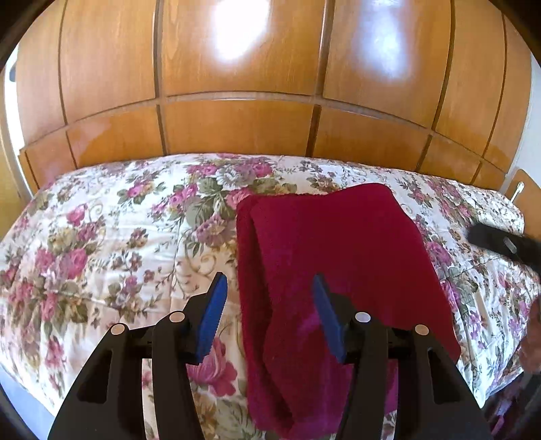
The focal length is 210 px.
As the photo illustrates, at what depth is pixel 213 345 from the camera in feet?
0.583

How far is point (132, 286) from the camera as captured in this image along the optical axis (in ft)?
0.693

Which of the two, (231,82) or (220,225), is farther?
(231,82)

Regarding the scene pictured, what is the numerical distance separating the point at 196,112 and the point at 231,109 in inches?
3.51

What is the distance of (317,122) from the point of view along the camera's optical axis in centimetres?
47.4

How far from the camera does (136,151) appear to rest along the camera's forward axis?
19.26 inches

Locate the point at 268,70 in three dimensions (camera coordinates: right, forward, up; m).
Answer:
(-0.004, 0.379, 0.354)

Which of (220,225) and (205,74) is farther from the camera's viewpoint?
(205,74)

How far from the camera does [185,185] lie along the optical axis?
35.9 centimetres

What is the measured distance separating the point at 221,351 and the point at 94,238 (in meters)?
0.274

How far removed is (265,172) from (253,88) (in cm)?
21.9

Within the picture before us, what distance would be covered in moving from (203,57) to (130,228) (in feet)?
1.319

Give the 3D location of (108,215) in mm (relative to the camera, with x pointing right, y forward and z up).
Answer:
(-290, 291, 19)

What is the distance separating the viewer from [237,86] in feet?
1.327

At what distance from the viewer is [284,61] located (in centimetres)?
36.4

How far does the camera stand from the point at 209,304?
0.088 meters

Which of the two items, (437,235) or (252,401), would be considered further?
(437,235)

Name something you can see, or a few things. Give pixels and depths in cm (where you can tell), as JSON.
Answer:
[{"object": "floral bedspread", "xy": [101, 237], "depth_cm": 25.6}, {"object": "dark red cloth", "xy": [338, 257]}, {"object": "wooden wardrobe wall", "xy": [237, 102], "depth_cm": 43.2}]
